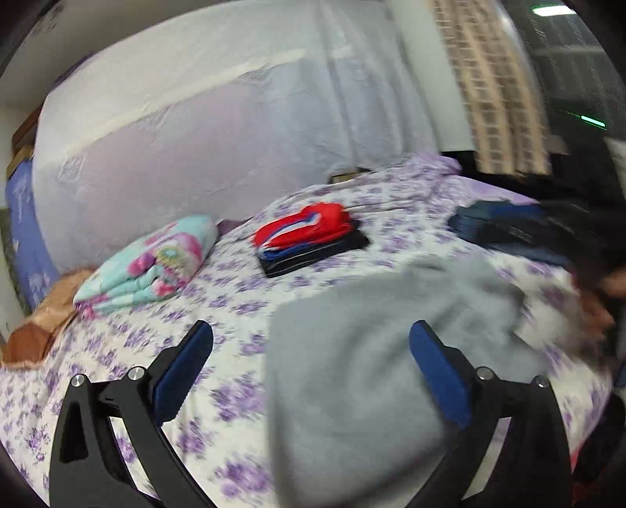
Prompt: Depth of the rolled floral blanket from the viewer (centimeters)? If something is missing from the image, reply 'n/a'.
Response: 47.4 centimetres

Prompt: Find the purple-flowered bedsheet and give the pixel. If something is missing from the image, reply 'n/a'.
Response: 243,297

